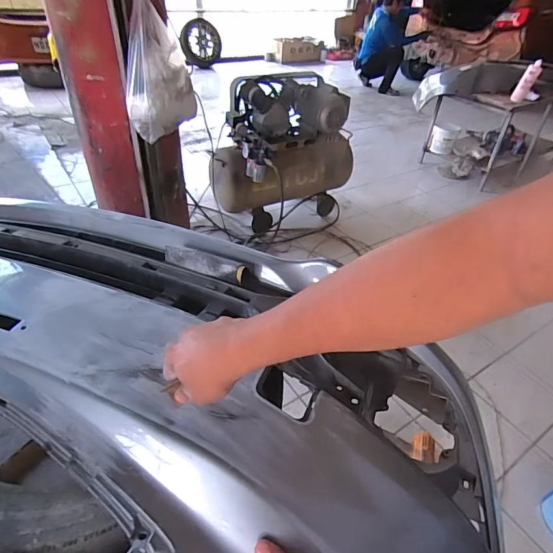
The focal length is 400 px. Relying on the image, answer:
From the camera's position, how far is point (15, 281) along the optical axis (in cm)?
59.4

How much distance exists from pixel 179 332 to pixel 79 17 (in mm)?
1214

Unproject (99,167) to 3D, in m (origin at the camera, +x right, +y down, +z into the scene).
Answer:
(-0.681, -0.420, 1.560)

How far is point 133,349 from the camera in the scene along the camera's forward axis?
0.502 metres

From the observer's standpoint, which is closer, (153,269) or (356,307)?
(356,307)

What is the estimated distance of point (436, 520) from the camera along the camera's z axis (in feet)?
1.550

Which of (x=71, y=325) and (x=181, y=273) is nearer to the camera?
(x=71, y=325)

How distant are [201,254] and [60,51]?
1.237 meters

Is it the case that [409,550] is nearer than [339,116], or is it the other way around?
[409,550]

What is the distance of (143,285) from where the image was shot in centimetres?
67.2

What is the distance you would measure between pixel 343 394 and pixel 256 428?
0.148 m

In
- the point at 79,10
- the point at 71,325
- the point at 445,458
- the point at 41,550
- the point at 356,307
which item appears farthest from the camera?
the point at 79,10

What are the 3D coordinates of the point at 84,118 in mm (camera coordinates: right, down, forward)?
(-684, -563, 1450)

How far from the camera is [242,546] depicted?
386 millimetres

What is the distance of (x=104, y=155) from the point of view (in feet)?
5.019

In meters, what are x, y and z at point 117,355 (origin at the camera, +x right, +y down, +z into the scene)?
(-0.196, 0.098, 0.493)

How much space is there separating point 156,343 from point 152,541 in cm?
21.4

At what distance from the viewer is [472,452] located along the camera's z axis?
0.612 metres

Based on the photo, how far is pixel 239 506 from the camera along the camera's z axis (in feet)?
1.293

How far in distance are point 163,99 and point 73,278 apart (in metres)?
0.862

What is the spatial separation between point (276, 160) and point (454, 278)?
6.624 ft

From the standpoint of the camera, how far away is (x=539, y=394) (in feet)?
5.102

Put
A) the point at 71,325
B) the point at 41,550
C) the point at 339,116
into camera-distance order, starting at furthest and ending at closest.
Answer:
1. the point at 339,116
2. the point at 71,325
3. the point at 41,550
